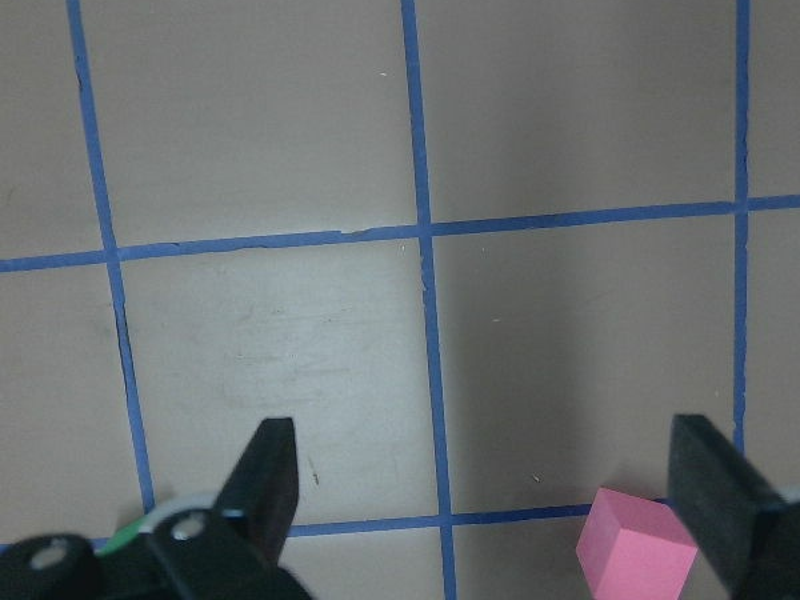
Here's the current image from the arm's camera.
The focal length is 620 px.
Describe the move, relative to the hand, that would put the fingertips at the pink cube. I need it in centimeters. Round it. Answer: right: 12 centimeters / down: 21 centimeters / forward: 25 centimeters
